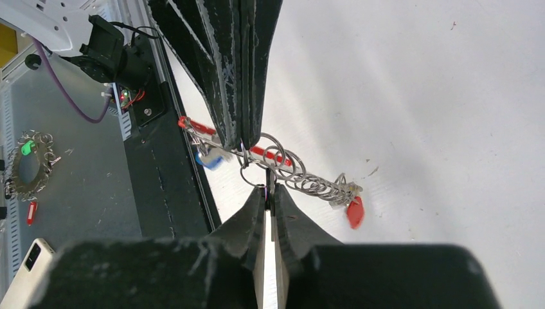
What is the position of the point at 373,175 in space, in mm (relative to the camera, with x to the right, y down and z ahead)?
(130, 24, 361)

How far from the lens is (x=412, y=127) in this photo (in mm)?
354

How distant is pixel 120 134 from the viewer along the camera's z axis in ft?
1.803

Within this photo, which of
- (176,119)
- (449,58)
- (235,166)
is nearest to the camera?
(449,58)

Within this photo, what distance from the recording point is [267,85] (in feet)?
1.463

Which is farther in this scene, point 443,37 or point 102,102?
point 102,102

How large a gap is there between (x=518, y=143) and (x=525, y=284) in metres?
0.150

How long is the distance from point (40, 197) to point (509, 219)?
0.832 meters

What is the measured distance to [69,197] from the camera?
1.873 ft

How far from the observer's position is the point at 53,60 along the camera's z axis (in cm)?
68.9

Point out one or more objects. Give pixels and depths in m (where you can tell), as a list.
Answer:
- phone (22, 273): 0.568 m
- red-headed key (354, 211): 0.360 m
- keyring (302, 177)
- small dark key (268, 178)
- blue-headed key (208, 158)

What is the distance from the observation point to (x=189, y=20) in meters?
0.113

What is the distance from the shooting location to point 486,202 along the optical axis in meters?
0.311

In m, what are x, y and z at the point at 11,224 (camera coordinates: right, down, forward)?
(-0.594, 0.154, 0.625)

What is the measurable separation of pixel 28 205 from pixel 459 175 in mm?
825

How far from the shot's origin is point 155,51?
0.554 m

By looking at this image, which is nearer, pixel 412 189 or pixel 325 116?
pixel 412 189

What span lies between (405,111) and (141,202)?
0.453 meters
